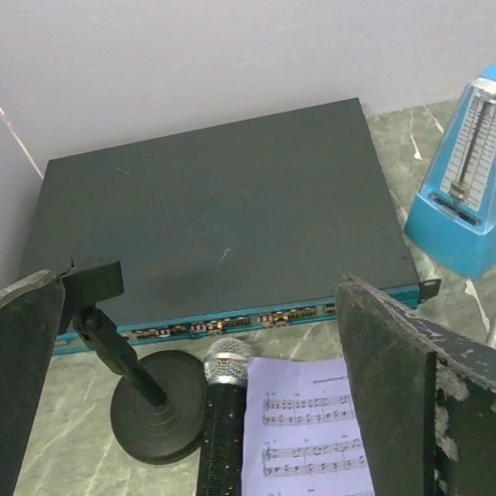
Cutting away the image from the top down, is the black microphone gone before the blue metronome?
no
Of the blue metronome or the black microphone, which one would someone be wrong to call the one on the right in this photo?
the black microphone
Pushing it away from the image centre, which direction does the blue metronome go: left or right?
right
